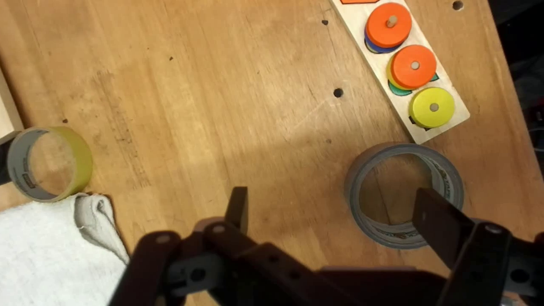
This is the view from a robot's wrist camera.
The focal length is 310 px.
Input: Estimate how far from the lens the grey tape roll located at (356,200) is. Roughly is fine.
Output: about 26 cm
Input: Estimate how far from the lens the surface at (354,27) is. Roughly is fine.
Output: about 29 cm
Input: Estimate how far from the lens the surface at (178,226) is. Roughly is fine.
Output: about 35 cm
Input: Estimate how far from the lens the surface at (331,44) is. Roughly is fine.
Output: about 31 cm
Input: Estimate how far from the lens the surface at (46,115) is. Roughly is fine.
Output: about 36 cm
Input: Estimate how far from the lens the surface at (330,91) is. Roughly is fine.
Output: about 31 cm
